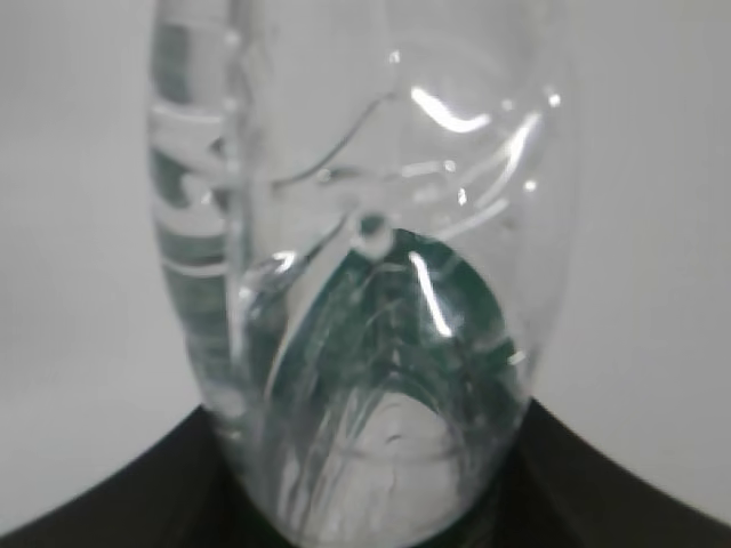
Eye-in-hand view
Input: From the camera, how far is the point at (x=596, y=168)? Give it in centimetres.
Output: Roughly 31.6 cm.
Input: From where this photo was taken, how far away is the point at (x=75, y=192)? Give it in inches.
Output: Approximately 10.3 in.
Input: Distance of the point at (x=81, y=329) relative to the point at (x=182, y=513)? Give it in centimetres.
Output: About 24.1 cm, straight-line.
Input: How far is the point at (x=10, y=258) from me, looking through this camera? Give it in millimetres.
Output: 228 mm, roughly.
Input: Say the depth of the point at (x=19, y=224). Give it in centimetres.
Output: Maybe 23.1 cm.
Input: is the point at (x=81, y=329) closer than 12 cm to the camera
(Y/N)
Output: N
